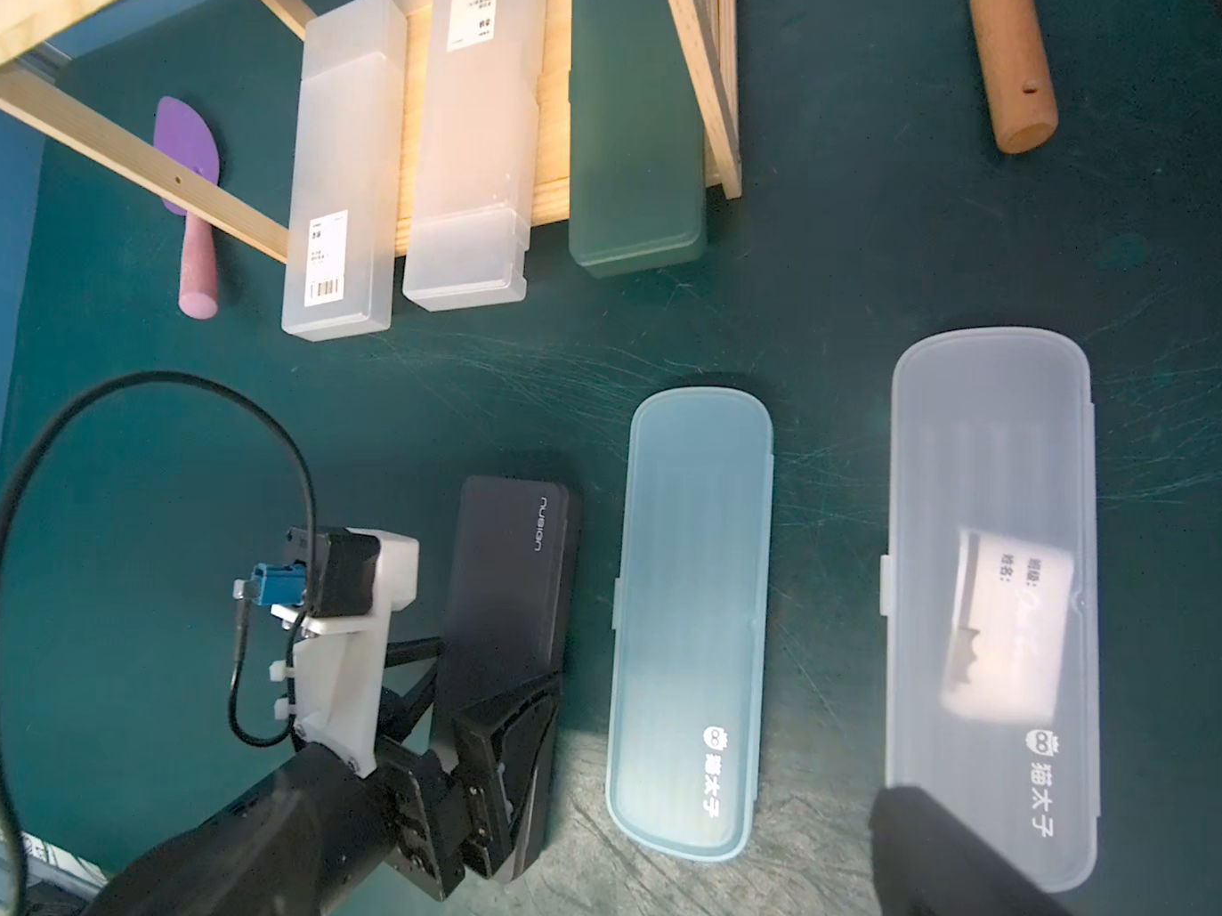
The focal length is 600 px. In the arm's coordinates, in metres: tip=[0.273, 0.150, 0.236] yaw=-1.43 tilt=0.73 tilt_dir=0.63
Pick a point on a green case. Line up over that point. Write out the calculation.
Green case: at (636, 129)
Where the gripper would land: (752, 684)
Gap right in the image: about -0.045 m
Gap up in the image: about 0.262 m
Image right, in the arm's axes = (cos(yaw), sin(yaw)) = (cos(-1.43), sin(-1.43)) = (0.140, -0.990)
Image up, in the arm's axes = (-sin(yaw), cos(yaw)) = (0.990, 0.140)
Move = gap right * image right + gap up * image up = -0.045 * (0.140, -0.990) + 0.262 * (0.990, 0.140) = (0.253, 0.081) m
New position = tip + move = (0.273, 0.150) + (0.253, 0.081) = (0.526, 0.231) m
Length of the move = sqrt(0.253^2 + 0.081^2) = 0.266 m
Lined up to begin with (within 0.02 m)? 0.266 >= 0.02, so no
